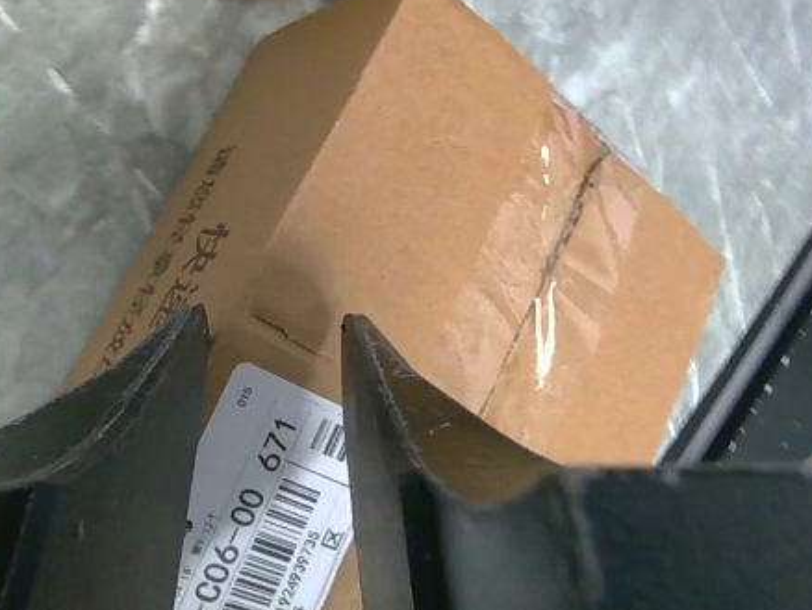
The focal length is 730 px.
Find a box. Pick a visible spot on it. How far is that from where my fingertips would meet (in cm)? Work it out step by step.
Where the fingertips would meet: at (272, 328), depth: about 14.9 cm
Box: at (392, 171), depth: about 17.1 cm
Forward = object depth - fingertip depth = 17.1 - 14.9 = 2.2 cm
Right of the fingertips: about 2.7 cm
Down from the fingertips: about -3.4 cm
Distance = sqrt(forward^2 + right^2 + down^2) = sqrt(2.2^2 + 2.7^2 + (-3.4)^2) = 4.9 cm
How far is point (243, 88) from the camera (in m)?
0.237
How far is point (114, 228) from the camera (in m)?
0.237
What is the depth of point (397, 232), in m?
0.173
